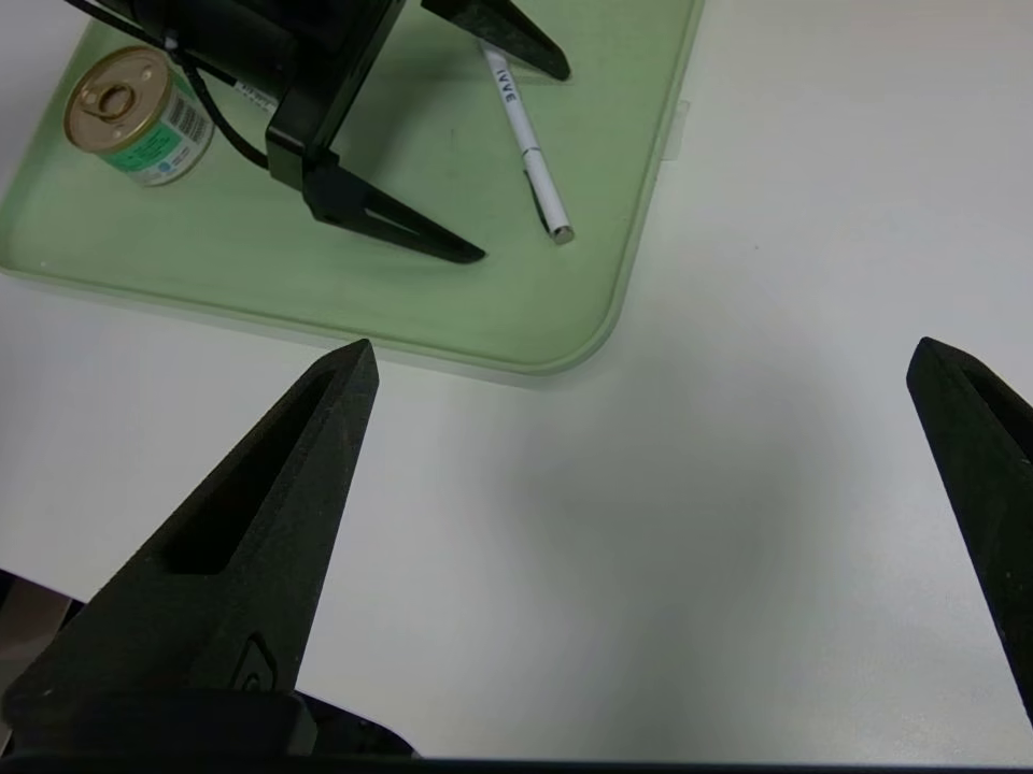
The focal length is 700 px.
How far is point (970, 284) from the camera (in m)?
0.253
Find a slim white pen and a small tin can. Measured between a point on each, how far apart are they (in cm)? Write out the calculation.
Slim white pen: pixel (543, 186), depth ≈ 30.3 cm
Small tin can: pixel (137, 122), depth ≈ 35.0 cm
Difference in the image plane ≈ 21.4 cm
Depth difference = 35.0 - 30.3 = 4.7 cm
Distance = sqrt(difference in the image plane^2 + depth difference^2) = sqrt(21.4^2 + 4.7^2) = 21.9 cm
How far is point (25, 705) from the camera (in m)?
0.060
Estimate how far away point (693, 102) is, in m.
0.307
